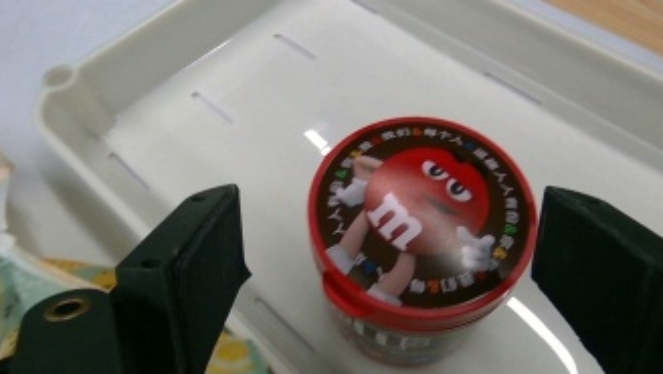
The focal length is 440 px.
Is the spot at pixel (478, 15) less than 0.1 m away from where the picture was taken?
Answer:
no
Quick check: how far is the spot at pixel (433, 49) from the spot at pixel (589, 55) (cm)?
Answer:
8.5 cm
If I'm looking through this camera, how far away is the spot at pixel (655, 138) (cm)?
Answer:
20.7 cm
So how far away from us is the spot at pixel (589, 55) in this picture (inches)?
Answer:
8.1 in
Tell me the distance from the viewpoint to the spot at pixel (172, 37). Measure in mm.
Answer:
246 mm
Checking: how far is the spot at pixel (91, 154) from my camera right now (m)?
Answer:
0.233 m
